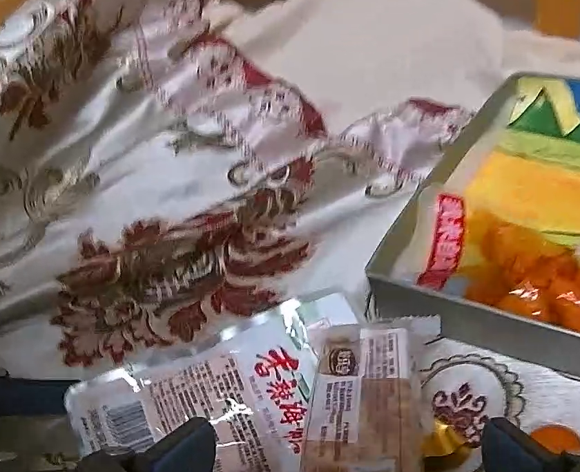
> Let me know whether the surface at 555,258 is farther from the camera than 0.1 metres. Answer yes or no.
Yes
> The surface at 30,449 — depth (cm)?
22.6 centimetres
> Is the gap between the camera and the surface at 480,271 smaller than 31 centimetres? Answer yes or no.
Yes
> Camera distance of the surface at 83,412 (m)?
0.231 metres
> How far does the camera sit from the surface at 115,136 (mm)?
415 millimetres
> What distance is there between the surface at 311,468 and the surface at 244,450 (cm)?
5.9 centimetres
